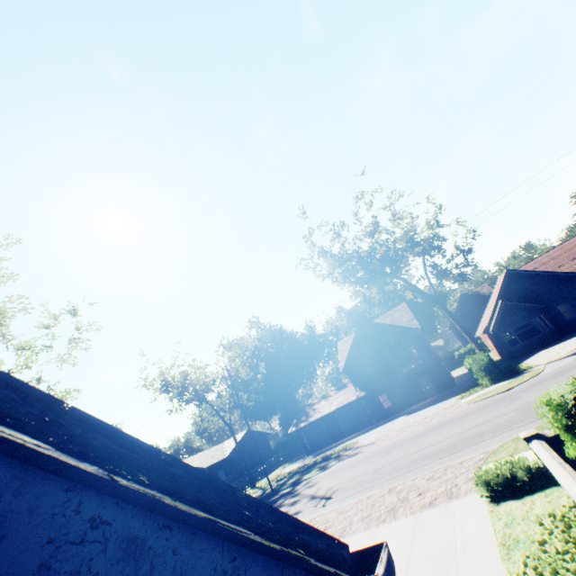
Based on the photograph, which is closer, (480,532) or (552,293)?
(480,532)

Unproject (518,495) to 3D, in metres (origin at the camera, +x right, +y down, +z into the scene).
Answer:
(6.13, 5.51, 7.65)

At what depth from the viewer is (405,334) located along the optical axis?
33.2 meters

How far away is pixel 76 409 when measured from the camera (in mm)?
852

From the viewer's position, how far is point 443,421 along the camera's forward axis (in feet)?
62.2

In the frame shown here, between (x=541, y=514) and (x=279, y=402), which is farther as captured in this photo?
(x=279, y=402)

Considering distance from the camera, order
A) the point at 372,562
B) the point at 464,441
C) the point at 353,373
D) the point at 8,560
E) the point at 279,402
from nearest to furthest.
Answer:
1. the point at 8,560
2. the point at 372,562
3. the point at 464,441
4. the point at 353,373
5. the point at 279,402

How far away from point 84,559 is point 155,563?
21 centimetres

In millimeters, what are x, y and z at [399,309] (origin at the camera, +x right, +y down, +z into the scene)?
(15112, 2876, 39156)

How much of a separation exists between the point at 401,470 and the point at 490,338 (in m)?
24.5

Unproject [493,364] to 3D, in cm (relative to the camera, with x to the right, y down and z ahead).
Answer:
(1633, 611, 2288)

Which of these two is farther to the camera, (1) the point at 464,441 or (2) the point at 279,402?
(2) the point at 279,402

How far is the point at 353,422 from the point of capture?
116 ft

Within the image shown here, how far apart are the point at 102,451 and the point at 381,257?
2922 cm

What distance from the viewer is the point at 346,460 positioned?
22500mm

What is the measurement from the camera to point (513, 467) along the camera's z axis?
26.5 ft

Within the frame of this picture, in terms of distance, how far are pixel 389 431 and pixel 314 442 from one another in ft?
49.3

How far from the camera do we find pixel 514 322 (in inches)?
1131

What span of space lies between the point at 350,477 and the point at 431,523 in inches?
397

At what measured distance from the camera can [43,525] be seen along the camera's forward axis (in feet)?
2.38

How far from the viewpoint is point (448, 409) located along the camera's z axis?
21.6 m

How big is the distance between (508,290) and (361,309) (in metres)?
47.1

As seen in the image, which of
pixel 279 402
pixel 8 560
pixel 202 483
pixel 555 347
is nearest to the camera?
pixel 8 560
